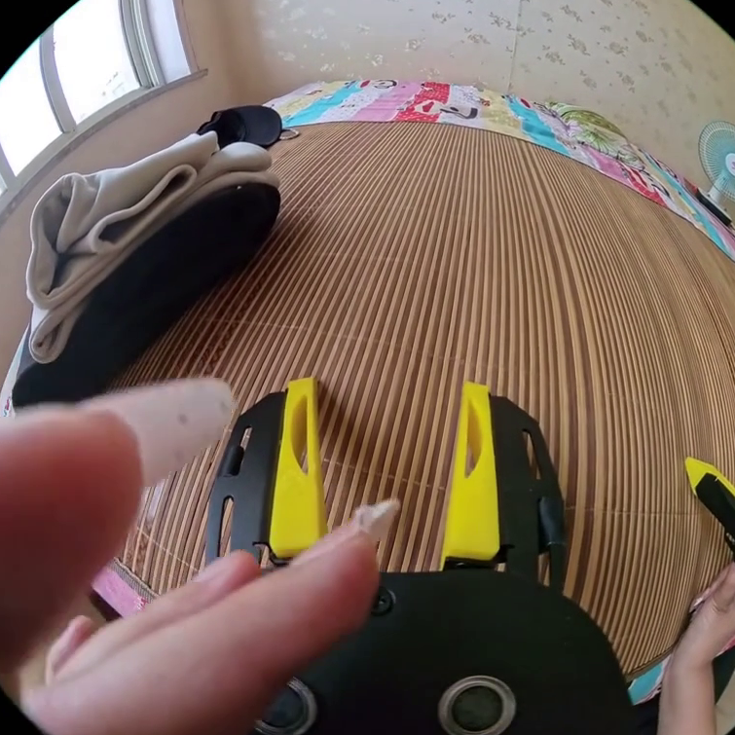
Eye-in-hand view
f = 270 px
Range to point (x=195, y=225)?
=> Approximately 20.5 centimeters.
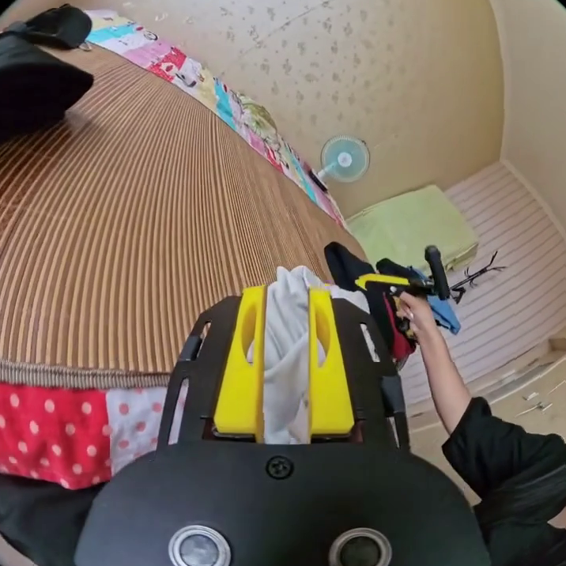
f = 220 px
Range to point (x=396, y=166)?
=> Approximately 185.7 centimeters.
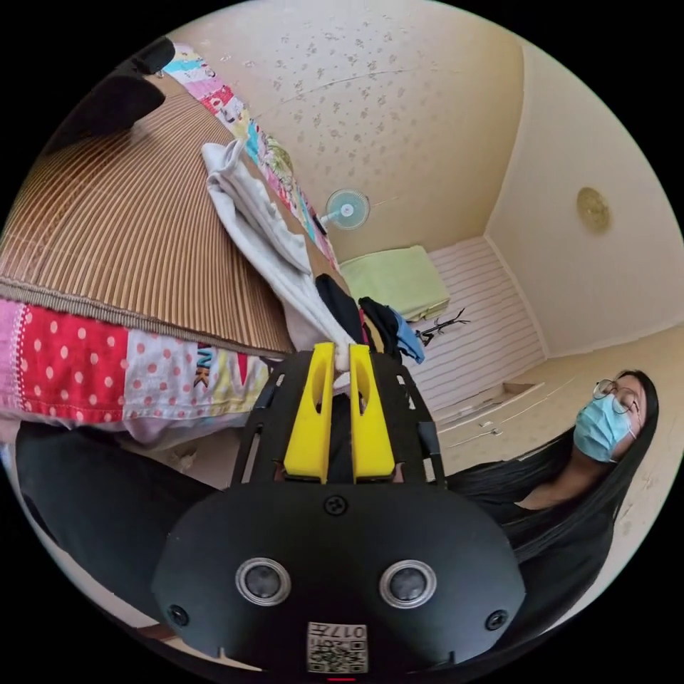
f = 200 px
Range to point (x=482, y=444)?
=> Approximately 105.4 centimeters.
